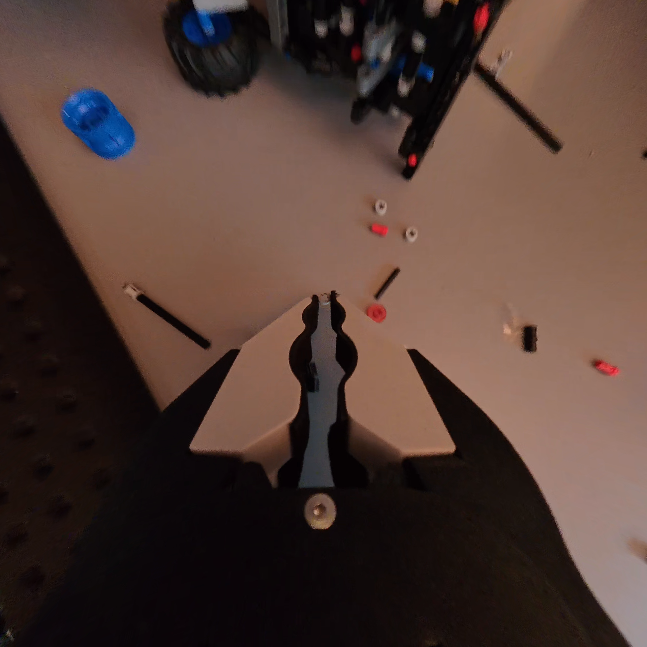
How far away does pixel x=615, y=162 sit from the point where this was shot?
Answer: 18.1 cm
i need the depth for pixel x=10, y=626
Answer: 12.5 cm
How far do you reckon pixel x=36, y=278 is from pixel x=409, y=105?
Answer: 22.5 cm
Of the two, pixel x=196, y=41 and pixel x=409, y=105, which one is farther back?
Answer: pixel x=196, y=41
